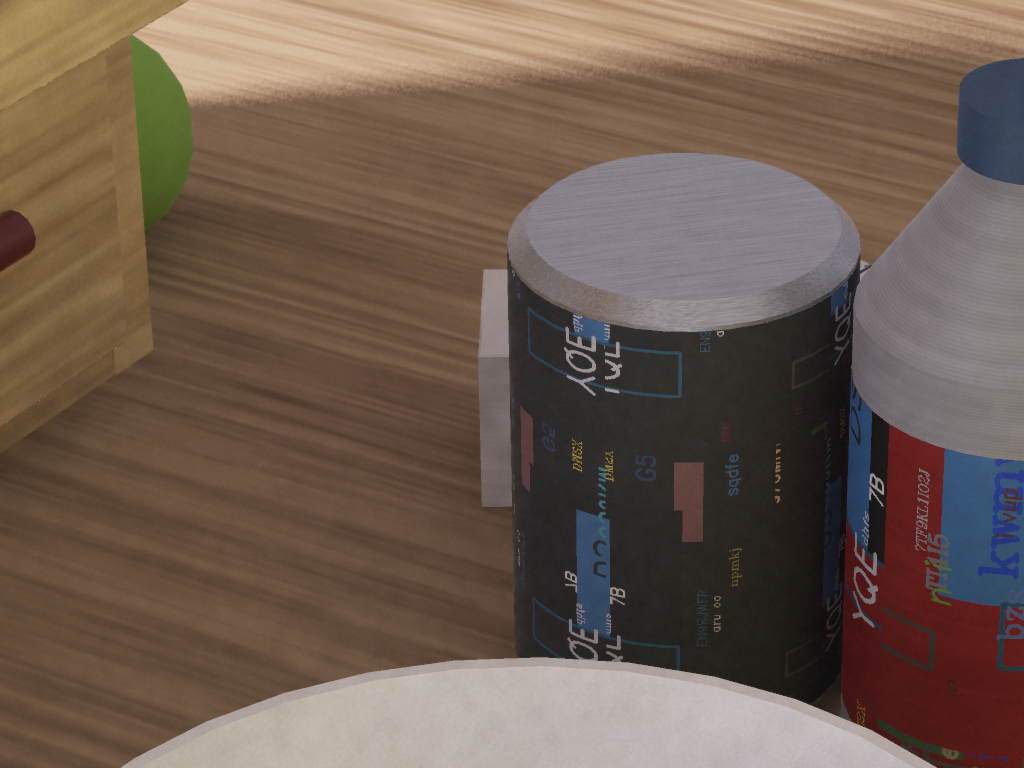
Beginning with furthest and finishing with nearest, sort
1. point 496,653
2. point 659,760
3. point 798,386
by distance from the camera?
point 496,653, point 798,386, point 659,760

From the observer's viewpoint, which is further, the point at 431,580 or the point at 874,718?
the point at 431,580

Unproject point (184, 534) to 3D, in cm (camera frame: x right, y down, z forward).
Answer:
(-7.7, 3.6, 90.2)

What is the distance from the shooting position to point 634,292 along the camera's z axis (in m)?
0.773

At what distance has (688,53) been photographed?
3.694ft

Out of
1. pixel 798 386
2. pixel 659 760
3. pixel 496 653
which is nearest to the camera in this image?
pixel 659 760

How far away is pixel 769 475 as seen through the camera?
2.594 feet

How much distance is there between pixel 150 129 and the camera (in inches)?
39.16

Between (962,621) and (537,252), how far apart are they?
0.116 metres

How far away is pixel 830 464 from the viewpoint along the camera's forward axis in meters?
0.803

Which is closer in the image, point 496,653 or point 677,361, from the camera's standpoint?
point 677,361

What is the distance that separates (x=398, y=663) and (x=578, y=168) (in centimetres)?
24.6

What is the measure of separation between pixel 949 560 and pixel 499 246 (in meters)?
0.287

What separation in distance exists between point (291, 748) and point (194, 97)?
1.341 ft

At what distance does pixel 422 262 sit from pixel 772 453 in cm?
24.6

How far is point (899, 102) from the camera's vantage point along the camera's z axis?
3.593 feet

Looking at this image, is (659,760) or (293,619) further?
(293,619)

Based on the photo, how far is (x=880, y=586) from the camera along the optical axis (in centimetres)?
77.8

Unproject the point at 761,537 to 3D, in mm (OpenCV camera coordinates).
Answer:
(52, 32, 797)

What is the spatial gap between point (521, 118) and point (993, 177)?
36.5 centimetres

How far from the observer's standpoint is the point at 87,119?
90.9cm

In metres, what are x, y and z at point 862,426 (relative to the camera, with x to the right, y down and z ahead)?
(0.071, 0.009, 0.769)

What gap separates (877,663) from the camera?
0.788 meters
